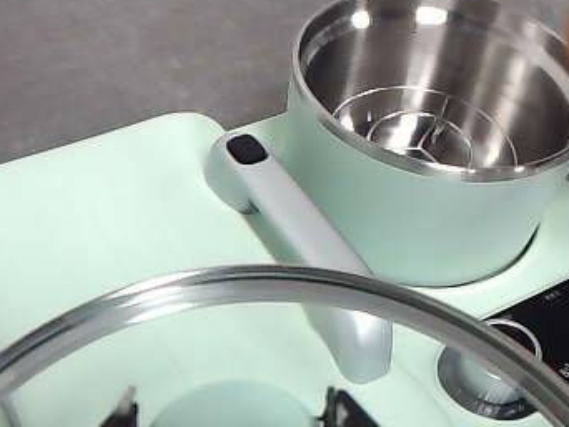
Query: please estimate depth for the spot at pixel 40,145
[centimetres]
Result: 53.8 cm.
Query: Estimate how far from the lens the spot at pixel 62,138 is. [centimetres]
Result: 54.5 cm.
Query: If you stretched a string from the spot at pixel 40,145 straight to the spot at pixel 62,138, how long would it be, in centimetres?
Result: 1.7 cm.
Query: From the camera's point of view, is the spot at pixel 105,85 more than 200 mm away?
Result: Yes.
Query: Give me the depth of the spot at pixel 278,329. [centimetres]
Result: 34.3 cm.
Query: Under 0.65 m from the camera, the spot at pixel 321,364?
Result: Yes.
